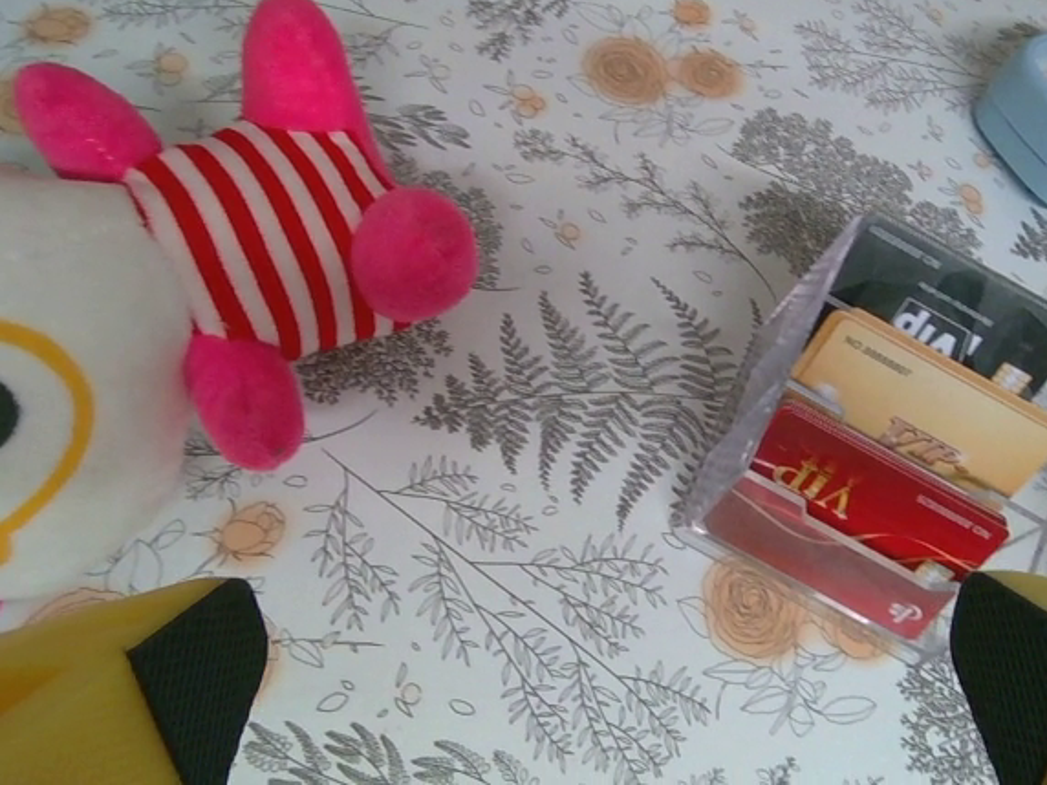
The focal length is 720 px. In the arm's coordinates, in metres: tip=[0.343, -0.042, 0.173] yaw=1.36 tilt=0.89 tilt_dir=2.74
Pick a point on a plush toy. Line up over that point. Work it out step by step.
Plush toy: at (169, 277)
Where the gripper would land: (498, 639)
Error right in the image ≈ -0.096 m
Error up in the image ≈ 0.088 m
Image right, in the arm's axes = (cos(yaw), sin(yaw)) = (cos(1.36), sin(1.36)) = (0.209, 0.978)
Image up, in the arm's axes = (-sin(yaw), cos(yaw)) = (-0.978, 0.209)
Move = error right × image right + error up × image up = -0.096 × (0.209, 0.978) + 0.088 × (-0.978, 0.209) = (-0.106, -0.075) m
Goal = tip + move = (0.343, -0.042) + (-0.106, -0.075) = (0.237, -0.117) m
Distance to move = √((-0.106)² + (-0.075)²) = 0.130 m
Lined up before moving (within 0.02 m)? 0.130 ≥ 0.02, so no
